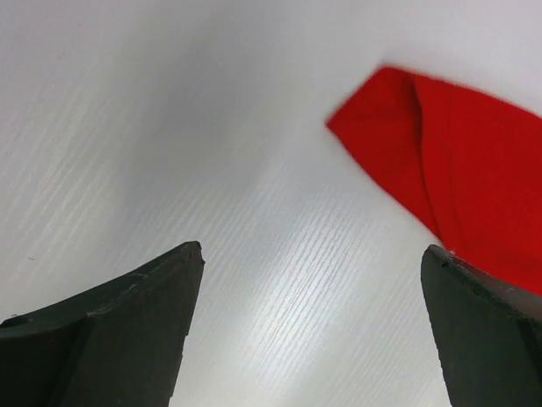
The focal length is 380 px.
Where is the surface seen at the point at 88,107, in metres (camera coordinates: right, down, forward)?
(-0.099, -0.052, 0.215)

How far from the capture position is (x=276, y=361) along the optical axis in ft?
0.857

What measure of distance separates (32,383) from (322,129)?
0.207 metres

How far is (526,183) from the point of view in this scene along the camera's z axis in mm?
280

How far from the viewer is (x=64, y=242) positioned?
0.223m

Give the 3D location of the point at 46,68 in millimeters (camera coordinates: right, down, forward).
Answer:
(-116, -71, 209)

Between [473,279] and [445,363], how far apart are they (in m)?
0.036

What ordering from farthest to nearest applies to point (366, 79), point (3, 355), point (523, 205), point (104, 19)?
point (523, 205), point (366, 79), point (104, 19), point (3, 355)

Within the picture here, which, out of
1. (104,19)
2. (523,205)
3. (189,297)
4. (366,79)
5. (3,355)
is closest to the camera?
(3,355)

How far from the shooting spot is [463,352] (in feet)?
0.336

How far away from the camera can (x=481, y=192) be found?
10.72 inches

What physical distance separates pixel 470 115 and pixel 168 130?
206 mm

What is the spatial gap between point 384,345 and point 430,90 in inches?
7.39

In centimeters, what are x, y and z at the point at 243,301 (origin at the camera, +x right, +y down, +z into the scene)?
(-1.7, 6.4, 25.0)

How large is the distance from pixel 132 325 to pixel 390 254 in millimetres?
207

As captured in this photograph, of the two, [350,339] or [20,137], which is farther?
[350,339]

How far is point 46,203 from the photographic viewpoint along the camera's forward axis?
0.718ft

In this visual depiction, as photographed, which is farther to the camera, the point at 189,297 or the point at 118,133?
the point at 118,133

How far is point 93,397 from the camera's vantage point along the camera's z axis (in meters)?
0.082

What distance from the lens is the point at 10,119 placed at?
0.687 feet

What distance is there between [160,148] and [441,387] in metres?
0.279

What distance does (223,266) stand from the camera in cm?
24.4
